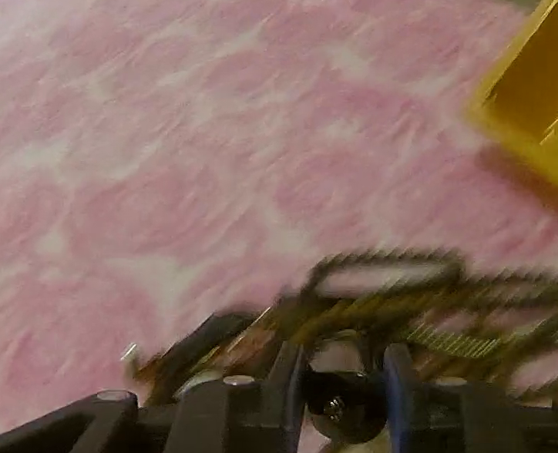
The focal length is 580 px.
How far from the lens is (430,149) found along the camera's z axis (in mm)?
415

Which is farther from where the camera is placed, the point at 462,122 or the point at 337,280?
the point at 462,122

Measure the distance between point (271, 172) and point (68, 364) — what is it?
20.2 cm

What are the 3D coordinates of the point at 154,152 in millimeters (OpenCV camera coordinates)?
(-104, -61, 471)

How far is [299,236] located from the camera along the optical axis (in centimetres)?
36.2

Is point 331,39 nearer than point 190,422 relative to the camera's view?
No

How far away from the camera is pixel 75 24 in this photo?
31.86 inches

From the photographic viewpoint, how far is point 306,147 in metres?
0.441

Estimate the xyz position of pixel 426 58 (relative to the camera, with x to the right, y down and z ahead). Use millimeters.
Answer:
(141, -163, 529)

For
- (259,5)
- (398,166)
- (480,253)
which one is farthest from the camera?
(259,5)

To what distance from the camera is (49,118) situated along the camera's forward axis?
55.8cm

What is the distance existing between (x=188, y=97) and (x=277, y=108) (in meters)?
0.099

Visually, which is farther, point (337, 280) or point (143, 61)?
point (143, 61)

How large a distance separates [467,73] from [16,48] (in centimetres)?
64.5

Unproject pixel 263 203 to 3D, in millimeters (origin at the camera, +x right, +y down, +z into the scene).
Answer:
(-10, -16, 394)

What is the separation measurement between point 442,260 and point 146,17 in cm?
62.5

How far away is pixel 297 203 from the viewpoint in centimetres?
38.8

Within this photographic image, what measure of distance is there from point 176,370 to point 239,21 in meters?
0.545

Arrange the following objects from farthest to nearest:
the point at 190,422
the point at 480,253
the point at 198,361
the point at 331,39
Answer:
the point at 331,39
the point at 480,253
the point at 198,361
the point at 190,422

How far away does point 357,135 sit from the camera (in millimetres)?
444

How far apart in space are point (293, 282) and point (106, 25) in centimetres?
60.4

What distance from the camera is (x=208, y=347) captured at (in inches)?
9.78

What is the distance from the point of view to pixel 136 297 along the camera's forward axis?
0.338 m
